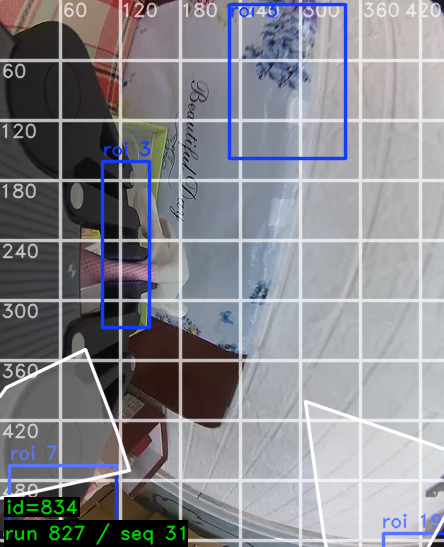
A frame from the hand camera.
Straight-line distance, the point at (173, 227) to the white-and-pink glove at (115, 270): eight inches.
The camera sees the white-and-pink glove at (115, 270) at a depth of four inches.
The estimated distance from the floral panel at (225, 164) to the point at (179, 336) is ten inches.
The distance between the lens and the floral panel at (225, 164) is ten inches.
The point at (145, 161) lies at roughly eleven inches from the camera.
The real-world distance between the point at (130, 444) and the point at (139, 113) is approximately twenty-two inches.
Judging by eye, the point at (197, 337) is fourteen inches from the camera.
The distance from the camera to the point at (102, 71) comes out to nine inches.
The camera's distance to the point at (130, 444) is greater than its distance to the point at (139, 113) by four inches.
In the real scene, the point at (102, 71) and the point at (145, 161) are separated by six inches, point to point.
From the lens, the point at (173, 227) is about twelve inches away.
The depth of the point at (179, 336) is fourteen inches.
